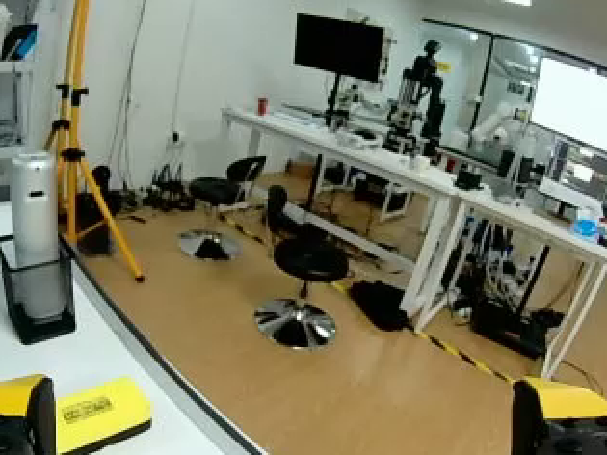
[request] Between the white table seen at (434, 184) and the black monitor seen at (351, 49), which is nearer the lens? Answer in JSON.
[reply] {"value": "white table"}
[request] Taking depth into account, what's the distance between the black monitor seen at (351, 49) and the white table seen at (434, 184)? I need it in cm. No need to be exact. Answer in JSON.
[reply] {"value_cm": 109}
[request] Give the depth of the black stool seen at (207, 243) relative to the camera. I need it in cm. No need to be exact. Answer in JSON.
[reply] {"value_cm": 233}
